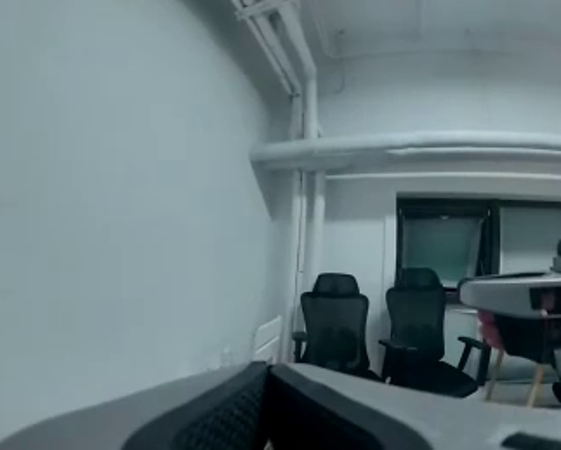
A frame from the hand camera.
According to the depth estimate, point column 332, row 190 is 2.393 m from the camera.
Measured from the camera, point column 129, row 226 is 1.050 m away.
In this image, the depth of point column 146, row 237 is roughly 1.144 m.
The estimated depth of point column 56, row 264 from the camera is 0.734 m.
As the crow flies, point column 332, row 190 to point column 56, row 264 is 2.138 m.
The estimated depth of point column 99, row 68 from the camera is 0.864 m.
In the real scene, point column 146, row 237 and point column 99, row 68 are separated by 0.778 m, point to point.
